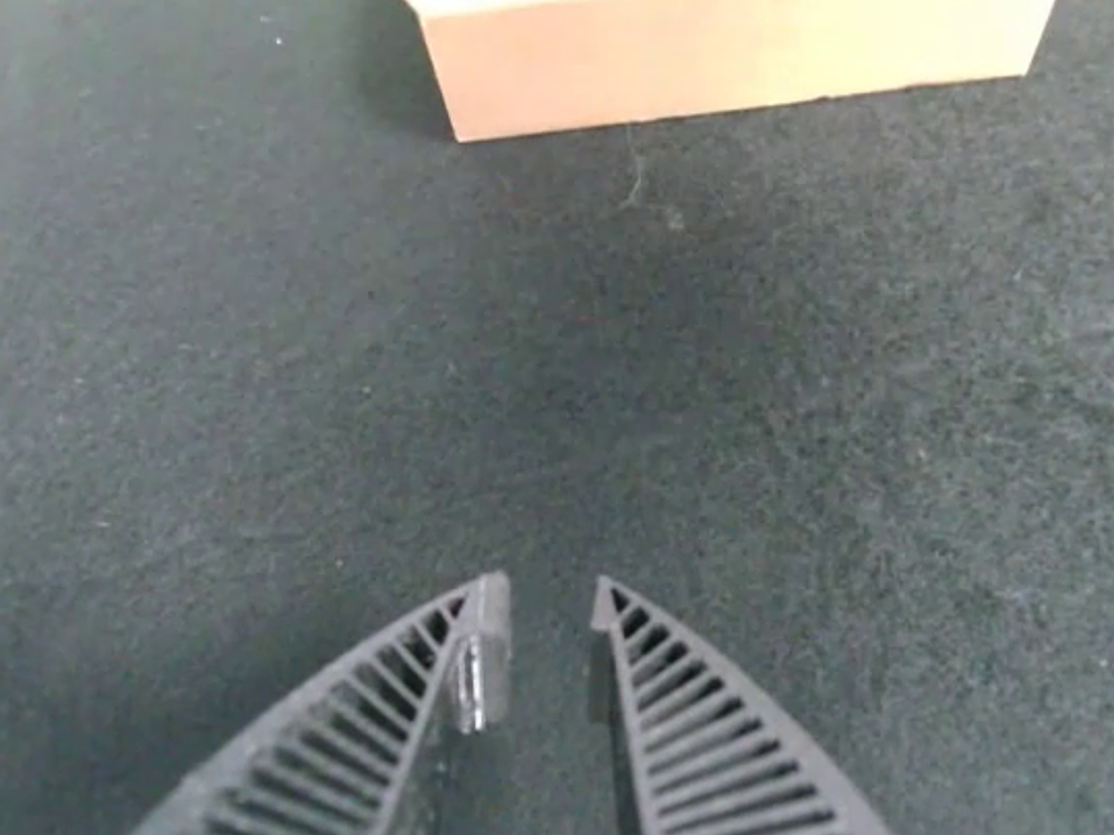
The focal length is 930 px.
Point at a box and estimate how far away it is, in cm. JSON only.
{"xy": [740, 58], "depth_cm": 23.5}
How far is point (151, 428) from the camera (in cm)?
21.4
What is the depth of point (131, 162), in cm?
25.8
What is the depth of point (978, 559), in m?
0.18
